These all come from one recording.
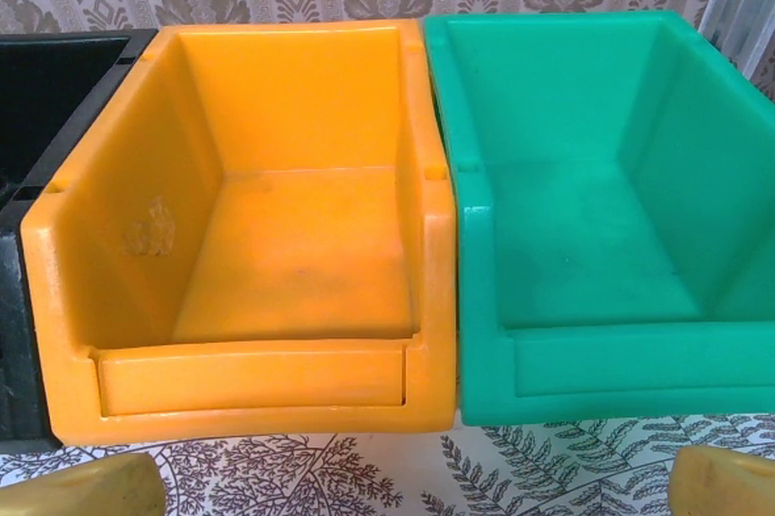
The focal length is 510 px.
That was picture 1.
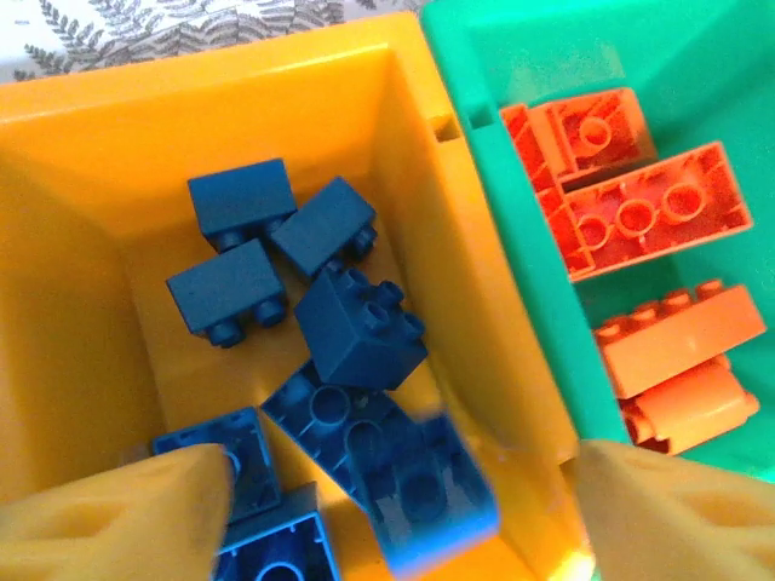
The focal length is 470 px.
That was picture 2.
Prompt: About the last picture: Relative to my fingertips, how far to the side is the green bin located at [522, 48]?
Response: 1.5 inches to the right

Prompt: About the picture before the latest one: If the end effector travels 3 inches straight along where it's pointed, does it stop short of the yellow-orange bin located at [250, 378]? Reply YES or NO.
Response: NO

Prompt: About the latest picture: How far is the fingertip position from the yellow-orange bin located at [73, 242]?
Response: 4.4 inches

